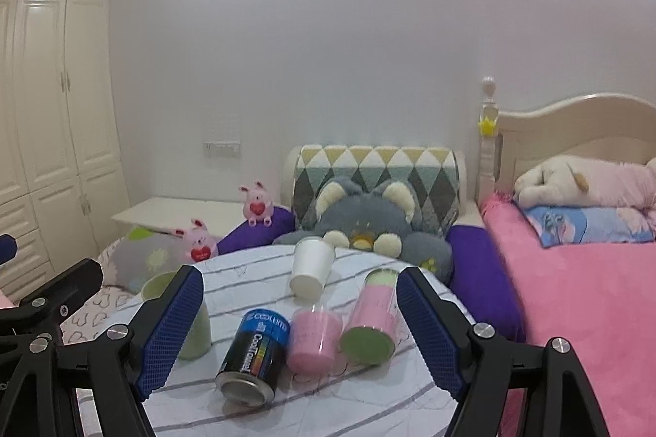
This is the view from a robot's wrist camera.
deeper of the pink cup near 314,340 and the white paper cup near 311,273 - the white paper cup
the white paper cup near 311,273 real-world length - 4 inches
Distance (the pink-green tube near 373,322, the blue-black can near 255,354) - 5 inches
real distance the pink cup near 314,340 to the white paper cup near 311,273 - 6 inches
